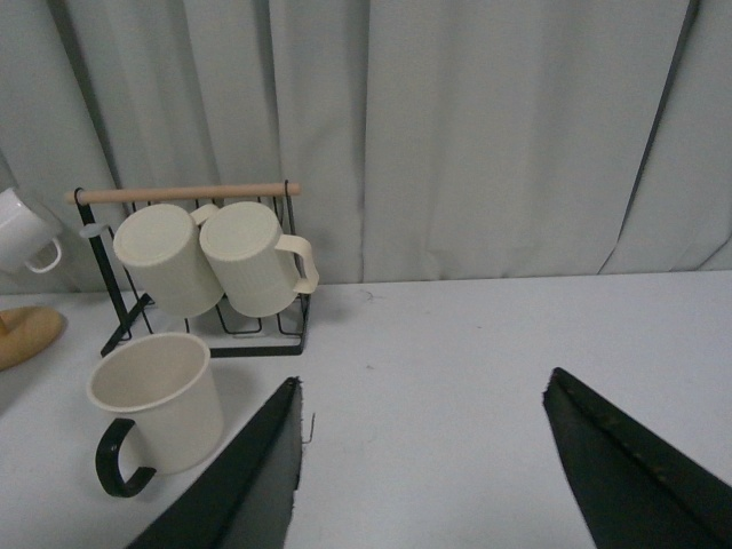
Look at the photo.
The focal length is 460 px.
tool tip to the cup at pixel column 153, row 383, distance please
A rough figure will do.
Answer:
0.38 m.
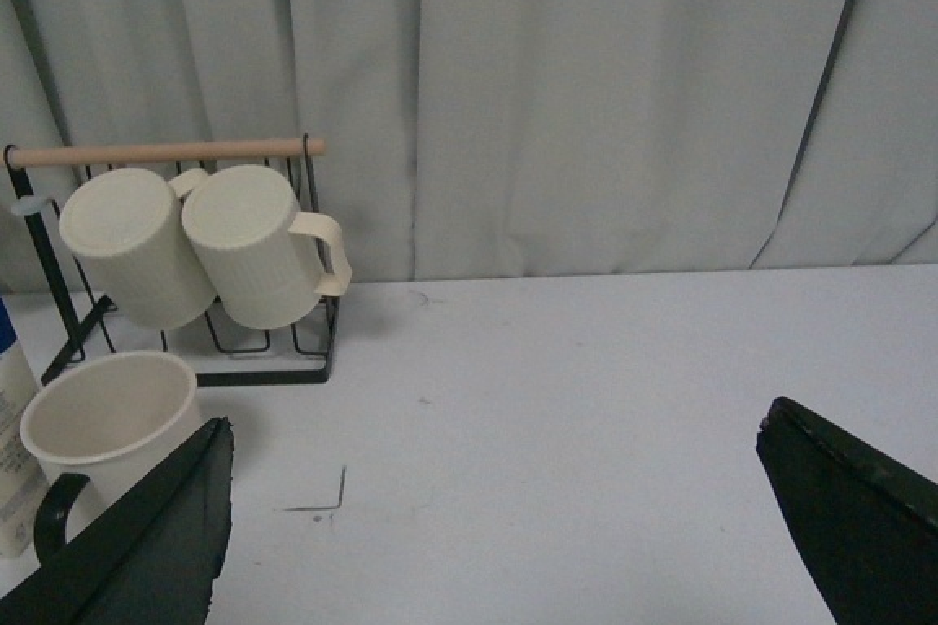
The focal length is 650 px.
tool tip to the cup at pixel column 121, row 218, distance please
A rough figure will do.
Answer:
0.38 m.
